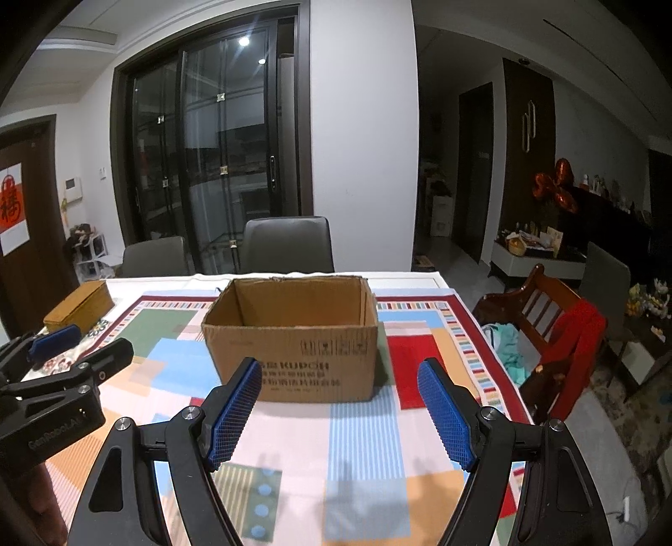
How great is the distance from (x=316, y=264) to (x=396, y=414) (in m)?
0.76

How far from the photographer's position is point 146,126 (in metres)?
1.23

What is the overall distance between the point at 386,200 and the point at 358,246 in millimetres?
321

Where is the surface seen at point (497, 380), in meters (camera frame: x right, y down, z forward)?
(0.282, 0.163, 0.384)

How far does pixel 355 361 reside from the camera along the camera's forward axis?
1.073 feet

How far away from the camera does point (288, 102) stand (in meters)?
1.21

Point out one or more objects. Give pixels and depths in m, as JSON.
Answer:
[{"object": "patterned tablecloth", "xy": [370, 432], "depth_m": 0.328}, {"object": "open cardboard box", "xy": [293, 357], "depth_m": 0.322}]

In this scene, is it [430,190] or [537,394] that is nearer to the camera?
[537,394]

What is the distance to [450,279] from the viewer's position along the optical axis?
2328 millimetres

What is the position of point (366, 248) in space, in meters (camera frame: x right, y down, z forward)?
(0.162, -0.243, 1.540)

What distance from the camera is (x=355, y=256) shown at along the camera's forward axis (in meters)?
1.57

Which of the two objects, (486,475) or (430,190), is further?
(430,190)

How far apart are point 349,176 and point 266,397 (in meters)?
1.26

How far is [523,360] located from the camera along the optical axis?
2.030ft

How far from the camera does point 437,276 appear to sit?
2.528 feet

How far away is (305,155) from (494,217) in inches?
79.23

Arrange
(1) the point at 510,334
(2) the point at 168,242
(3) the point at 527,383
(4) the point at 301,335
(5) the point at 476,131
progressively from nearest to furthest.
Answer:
(4) the point at 301,335 < (3) the point at 527,383 < (1) the point at 510,334 < (2) the point at 168,242 < (5) the point at 476,131

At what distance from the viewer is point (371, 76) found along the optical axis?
1.04m
